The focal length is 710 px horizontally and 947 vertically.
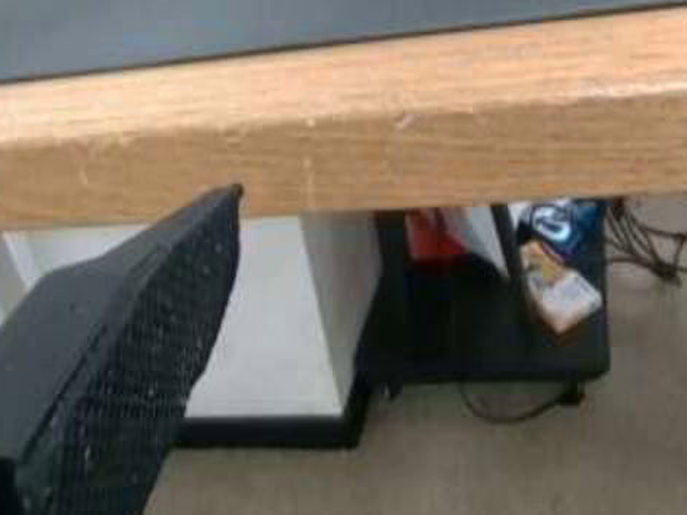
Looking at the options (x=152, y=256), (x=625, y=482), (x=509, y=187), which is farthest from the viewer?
(x=625, y=482)

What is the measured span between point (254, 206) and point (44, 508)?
0.127m

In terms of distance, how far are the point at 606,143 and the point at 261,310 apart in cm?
99.4

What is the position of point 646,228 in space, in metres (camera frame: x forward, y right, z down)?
(1.402, 0.633, -0.042)

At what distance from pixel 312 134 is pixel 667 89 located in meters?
0.089

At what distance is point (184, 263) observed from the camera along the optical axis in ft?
0.341

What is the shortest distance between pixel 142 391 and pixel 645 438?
1.107 meters

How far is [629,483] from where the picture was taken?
1.020 metres

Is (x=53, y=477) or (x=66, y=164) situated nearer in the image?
(x=53, y=477)

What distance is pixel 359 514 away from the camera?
1.120 m

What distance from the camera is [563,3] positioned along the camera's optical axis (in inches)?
7.92

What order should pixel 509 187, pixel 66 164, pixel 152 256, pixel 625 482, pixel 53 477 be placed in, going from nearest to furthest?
pixel 53 477
pixel 152 256
pixel 509 187
pixel 66 164
pixel 625 482

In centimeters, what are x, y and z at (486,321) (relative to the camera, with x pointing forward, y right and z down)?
(122.1, 25.0, 8.4)

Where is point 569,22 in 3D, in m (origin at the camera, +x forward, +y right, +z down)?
(0.195, 0.065, -0.051)

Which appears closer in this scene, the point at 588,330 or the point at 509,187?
the point at 509,187

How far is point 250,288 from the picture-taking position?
1.126 meters

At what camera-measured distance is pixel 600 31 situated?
0.185m

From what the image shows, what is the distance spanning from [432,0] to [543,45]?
5.2 centimetres

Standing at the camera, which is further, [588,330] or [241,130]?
[588,330]

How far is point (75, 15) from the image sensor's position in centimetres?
30.5

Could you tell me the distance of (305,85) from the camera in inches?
7.94

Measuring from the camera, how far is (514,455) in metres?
1.110

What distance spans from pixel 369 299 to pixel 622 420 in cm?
47.3
